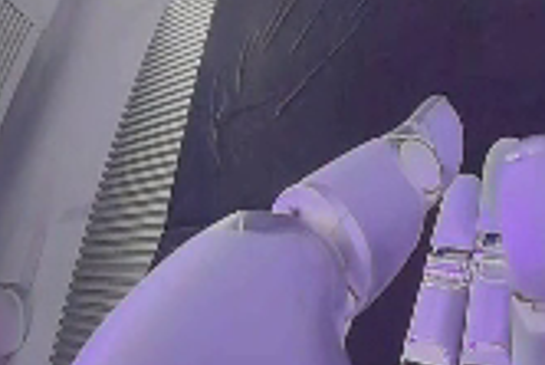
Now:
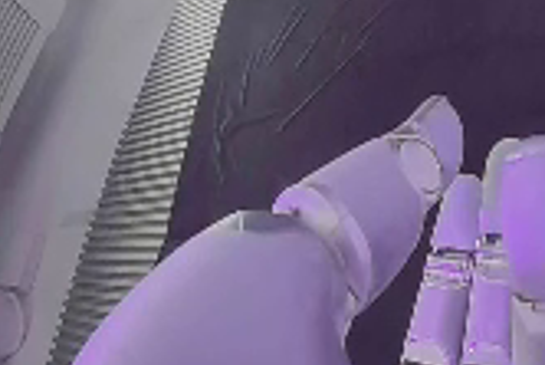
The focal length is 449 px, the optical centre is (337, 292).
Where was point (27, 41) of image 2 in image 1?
[21, 39]
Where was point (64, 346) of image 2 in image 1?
[66, 341]
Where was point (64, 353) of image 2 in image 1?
[66, 348]
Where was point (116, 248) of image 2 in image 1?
[116, 240]
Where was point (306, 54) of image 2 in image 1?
[301, 37]
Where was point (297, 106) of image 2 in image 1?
[293, 90]
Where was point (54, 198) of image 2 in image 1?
[52, 194]
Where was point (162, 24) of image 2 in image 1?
[155, 15]
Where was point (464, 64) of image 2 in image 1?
[460, 40]
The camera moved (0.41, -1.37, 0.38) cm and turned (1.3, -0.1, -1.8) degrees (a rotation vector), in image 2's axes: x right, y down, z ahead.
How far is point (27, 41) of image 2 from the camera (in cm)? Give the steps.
Same point in image 1: (21, 39)
Lens distortion: too large to triangulate
Estimated depth: about 165.1 cm
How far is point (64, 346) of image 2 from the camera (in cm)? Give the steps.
Same point in image 1: (66, 341)
Lens distortion: too large to triangulate
Estimated depth: about 134.2 cm
